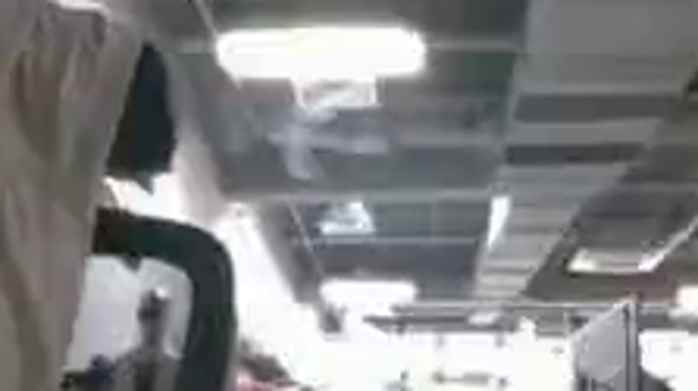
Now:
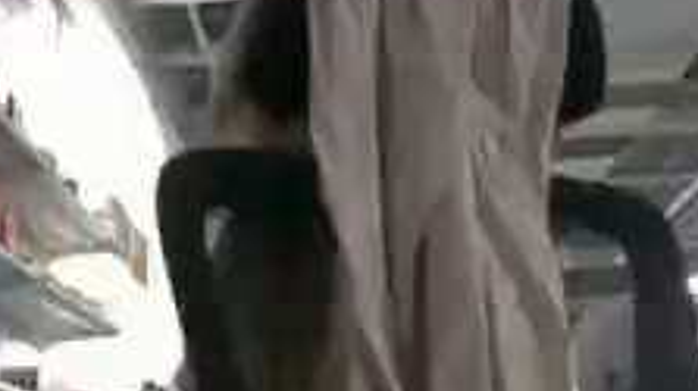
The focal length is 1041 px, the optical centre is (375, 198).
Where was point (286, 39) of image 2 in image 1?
moved
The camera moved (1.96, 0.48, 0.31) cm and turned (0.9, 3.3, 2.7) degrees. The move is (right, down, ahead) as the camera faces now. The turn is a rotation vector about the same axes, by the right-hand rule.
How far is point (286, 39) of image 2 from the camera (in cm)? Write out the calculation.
In image 1: it moved, so can't triangulate
Estimated depth: about 49.8 cm
